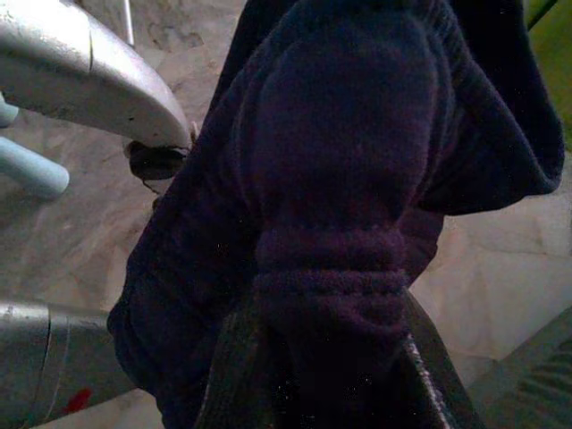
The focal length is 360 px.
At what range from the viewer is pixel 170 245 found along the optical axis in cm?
10.0

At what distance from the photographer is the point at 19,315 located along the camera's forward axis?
10.57 inches

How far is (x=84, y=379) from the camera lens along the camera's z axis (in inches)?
11.78

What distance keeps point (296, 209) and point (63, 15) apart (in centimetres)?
30.1

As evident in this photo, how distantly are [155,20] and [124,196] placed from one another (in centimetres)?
49.5

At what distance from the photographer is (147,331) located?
0.103 m

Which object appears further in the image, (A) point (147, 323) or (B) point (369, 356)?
(A) point (147, 323)

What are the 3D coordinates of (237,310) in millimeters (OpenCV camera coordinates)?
(-9, 19, 69)

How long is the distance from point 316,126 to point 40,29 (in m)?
0.284

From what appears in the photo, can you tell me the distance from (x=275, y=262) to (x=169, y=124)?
1.228 feet

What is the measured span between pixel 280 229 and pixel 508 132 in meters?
0.066

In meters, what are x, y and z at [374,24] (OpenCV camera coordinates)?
(0.015, -0.030, 0.059)

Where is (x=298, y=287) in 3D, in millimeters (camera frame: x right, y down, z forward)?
(2, 13, 58)

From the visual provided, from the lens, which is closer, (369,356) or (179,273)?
(369,356)

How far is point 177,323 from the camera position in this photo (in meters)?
0.101

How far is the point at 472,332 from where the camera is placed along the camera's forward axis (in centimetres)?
74.7

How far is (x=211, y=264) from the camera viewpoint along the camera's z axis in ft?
0.326

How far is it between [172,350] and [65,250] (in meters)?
0.928

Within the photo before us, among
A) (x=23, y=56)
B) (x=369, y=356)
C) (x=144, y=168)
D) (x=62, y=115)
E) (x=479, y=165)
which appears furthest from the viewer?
(x=144, y=168)

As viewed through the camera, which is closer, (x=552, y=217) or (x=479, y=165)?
(x=479, y=165)

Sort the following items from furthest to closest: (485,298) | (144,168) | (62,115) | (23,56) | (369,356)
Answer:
1. (485,298)
2. (144,168)
3. (62,115)
4. (23,56)
5. (369,356)

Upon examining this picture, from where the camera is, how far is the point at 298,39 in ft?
0.204

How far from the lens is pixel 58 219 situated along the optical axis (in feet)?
2.959
